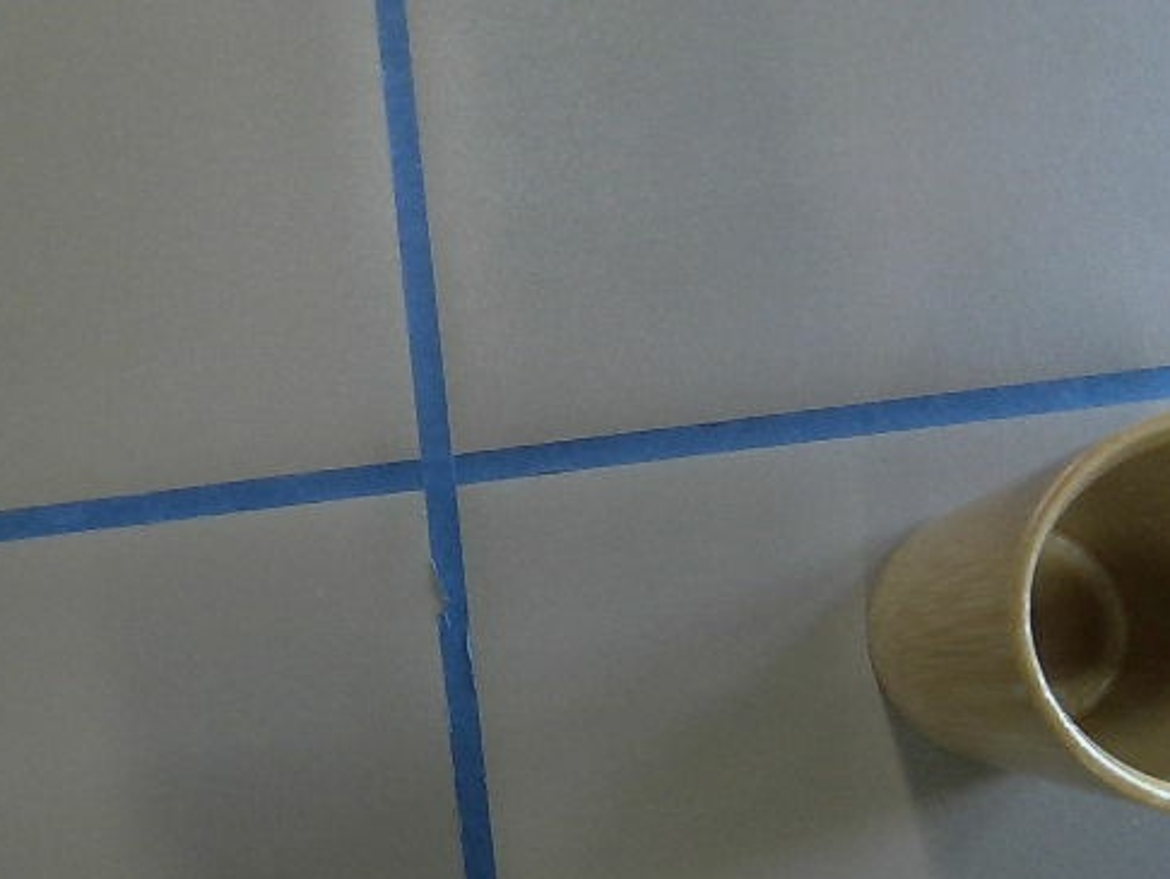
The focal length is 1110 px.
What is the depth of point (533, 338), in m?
0.361
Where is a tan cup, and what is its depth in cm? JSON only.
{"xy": [1163, 615], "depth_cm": 32.0}
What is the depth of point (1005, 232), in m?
0.358
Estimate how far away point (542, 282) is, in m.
0.362
